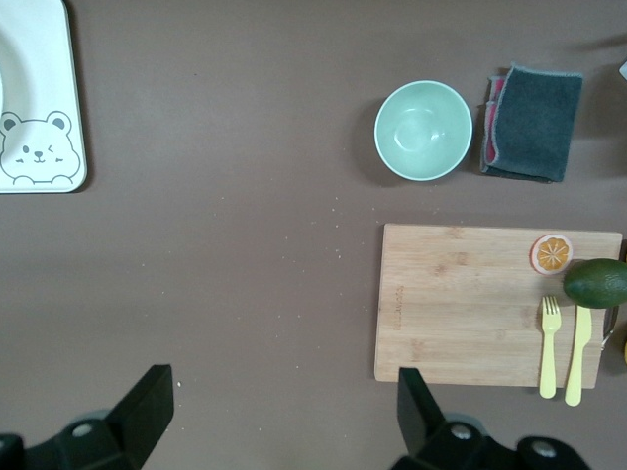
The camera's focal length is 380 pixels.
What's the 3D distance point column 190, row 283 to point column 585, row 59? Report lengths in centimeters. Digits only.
63

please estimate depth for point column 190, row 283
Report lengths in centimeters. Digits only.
57

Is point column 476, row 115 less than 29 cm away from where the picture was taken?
No.

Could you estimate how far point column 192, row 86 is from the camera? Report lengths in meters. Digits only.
0.52

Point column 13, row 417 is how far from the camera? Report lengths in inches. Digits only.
24

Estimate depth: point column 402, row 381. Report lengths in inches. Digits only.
5

